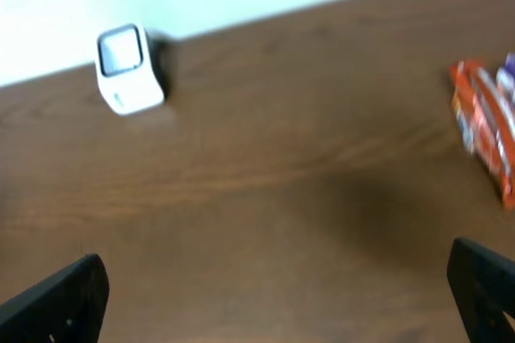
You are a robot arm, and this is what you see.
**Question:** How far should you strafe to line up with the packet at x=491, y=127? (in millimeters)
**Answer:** 239 millimeters to the right

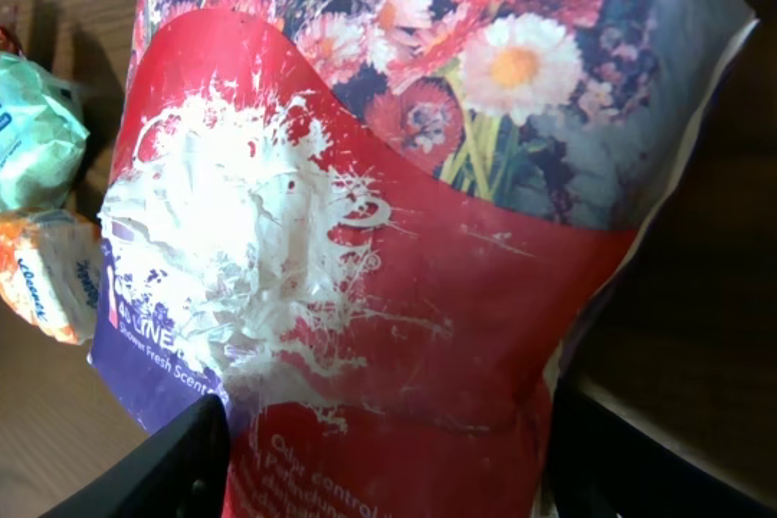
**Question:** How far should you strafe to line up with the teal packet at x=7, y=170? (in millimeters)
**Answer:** 170 millimeters to the left

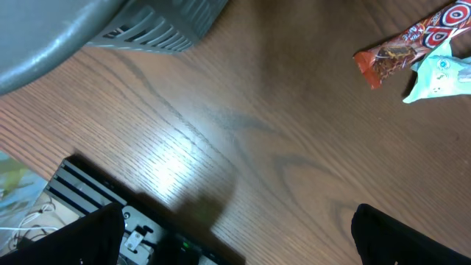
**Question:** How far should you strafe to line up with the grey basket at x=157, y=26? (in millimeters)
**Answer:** 47 millimeters to the left

